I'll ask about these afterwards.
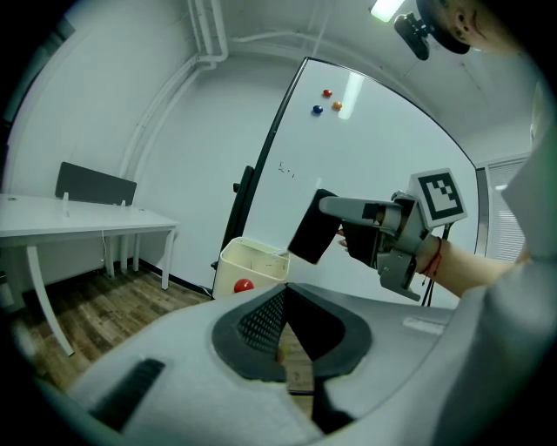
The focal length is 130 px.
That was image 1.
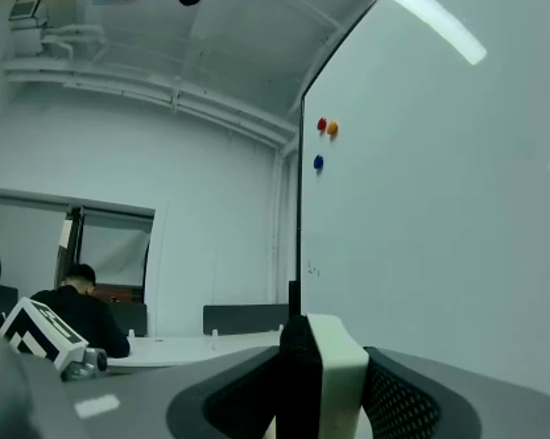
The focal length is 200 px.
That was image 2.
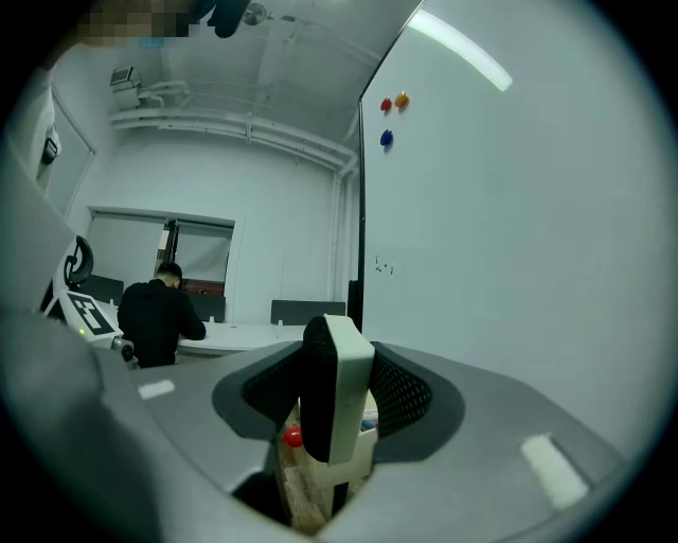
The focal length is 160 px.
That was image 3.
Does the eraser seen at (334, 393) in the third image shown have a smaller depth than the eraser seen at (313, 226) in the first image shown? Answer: yes
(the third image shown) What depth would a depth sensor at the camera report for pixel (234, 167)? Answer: approx. 147.9 cm
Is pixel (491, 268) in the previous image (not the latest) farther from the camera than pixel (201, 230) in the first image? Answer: no
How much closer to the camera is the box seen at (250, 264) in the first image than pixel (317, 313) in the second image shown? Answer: 7.0 cm
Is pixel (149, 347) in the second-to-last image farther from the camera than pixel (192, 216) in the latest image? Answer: no
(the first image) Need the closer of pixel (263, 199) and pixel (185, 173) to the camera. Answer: pixel (263, 199)
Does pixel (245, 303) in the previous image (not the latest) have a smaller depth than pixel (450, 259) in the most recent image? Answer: no
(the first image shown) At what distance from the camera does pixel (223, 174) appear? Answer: approx. 117.2 cm
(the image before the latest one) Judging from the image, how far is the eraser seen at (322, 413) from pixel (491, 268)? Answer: approx. 15.1 cm
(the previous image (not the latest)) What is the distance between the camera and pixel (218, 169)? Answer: approx. 204.8 cm
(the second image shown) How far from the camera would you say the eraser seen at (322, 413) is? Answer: approx. 5.7 cm
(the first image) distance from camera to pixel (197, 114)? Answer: approx. 112.0 cm
